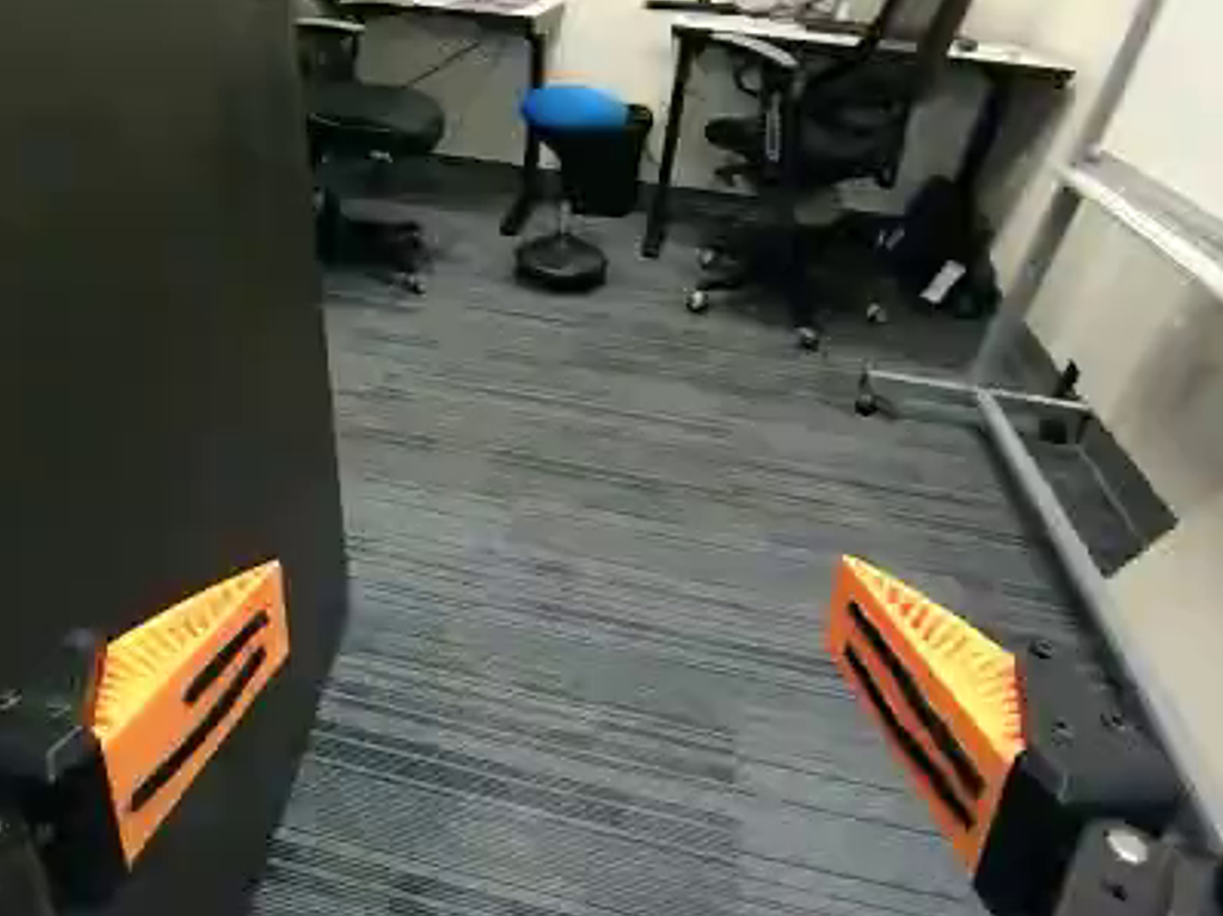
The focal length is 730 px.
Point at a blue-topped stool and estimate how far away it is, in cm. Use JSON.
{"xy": [562, 114], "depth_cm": 211.1}
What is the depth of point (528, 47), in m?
2.812
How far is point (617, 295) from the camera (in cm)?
247.0
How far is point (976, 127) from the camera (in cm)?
269.5
